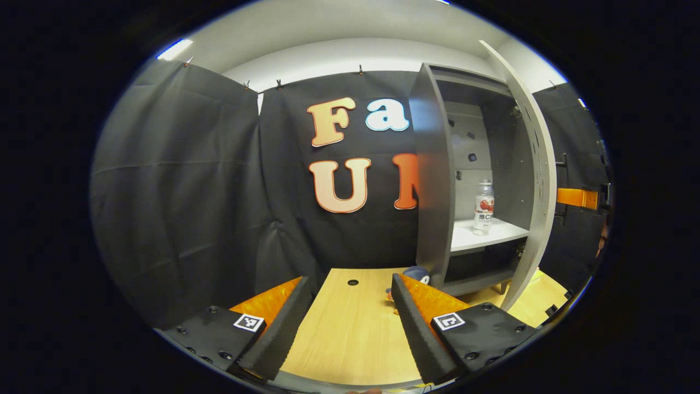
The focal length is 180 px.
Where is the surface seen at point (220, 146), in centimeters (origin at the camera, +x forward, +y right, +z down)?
(62.9, -60.5, -28.2)

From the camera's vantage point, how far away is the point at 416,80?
0.431m

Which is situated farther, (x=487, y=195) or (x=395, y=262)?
(x=395, y=262)

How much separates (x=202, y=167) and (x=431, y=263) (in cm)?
97.3

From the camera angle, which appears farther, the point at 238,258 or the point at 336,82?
the point at 336,82

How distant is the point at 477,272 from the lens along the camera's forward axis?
487 mm

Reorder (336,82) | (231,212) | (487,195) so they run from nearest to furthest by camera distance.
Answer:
(487,195), (231,212), (336,82)

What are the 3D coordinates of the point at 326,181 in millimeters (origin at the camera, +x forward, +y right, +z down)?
(910, -116, -109)

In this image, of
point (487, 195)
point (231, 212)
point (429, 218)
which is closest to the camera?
point (487, 195)

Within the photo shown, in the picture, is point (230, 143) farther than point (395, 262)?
No

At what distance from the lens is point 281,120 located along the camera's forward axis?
0.903m

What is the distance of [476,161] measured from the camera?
60.4 cm

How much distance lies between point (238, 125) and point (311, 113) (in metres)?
0.431

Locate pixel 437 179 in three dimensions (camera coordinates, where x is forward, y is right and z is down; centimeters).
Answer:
(44.9, 25.3, -6.4)

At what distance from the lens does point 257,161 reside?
87.6 cm

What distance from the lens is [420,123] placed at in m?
0.536

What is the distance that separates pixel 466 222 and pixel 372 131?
26.56 inches

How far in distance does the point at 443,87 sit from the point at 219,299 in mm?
1309

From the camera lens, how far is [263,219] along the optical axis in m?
0.874

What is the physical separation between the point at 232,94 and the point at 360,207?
41.51 inches

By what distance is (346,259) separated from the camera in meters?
0.950

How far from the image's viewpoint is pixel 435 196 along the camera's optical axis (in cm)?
48.0

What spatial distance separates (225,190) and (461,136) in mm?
1093
